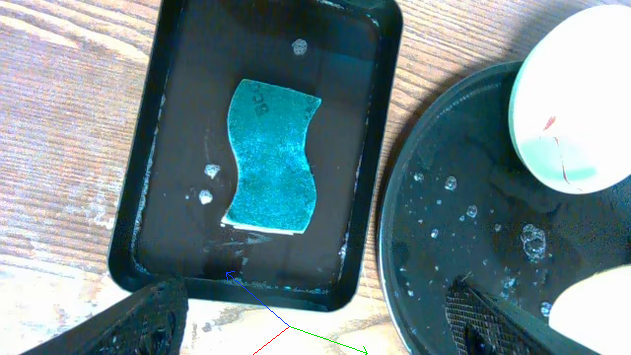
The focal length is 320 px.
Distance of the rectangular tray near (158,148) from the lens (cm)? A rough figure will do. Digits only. 26
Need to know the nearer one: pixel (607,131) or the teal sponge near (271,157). teal sponge near (271,157)
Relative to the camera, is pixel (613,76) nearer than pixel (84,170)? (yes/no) No.
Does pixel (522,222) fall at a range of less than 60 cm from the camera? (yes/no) Yes.
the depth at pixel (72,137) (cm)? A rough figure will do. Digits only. 25
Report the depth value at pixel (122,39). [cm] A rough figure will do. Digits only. 26
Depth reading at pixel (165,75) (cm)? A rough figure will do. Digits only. 26
